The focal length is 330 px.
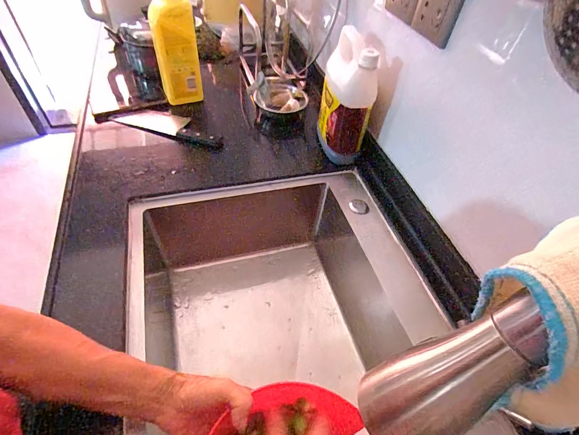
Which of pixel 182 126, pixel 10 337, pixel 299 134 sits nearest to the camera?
pixel 10 337

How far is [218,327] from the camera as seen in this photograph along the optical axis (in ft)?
2.15

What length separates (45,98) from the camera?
1.96 metres

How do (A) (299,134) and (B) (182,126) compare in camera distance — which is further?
(A) (299,134)

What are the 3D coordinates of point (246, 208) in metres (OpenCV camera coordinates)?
(-0.089, -0.018, 0.678)

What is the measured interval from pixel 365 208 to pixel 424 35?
0.974 feet

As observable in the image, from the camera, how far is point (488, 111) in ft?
1.68

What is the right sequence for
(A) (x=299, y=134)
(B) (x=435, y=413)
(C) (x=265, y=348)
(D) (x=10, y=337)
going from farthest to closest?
1. (A) (x=299, y=134)
2. (C) (x=265, y=348)
3. (D) (x=10, y=337)
4. (B) (x=435, y=413)

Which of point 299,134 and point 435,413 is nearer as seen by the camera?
point 435,413

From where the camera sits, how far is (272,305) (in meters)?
0.70

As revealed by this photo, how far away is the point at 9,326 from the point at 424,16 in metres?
0.64

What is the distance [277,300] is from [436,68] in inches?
20.35

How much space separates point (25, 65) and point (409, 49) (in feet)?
6.85

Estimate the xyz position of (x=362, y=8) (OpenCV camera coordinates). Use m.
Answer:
(0.192, -0.548, 0.861)

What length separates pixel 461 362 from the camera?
0.16m

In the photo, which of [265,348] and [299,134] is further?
[299,134]

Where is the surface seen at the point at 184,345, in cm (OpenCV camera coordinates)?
(-20.0, 24.5, 62.6)

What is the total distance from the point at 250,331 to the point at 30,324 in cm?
40.4

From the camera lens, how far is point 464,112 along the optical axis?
1.745 ft

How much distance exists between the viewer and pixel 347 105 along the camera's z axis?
0.61 metres

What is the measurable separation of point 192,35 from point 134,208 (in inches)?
15.39

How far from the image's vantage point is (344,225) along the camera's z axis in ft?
2.50

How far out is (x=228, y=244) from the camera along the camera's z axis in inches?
28.89
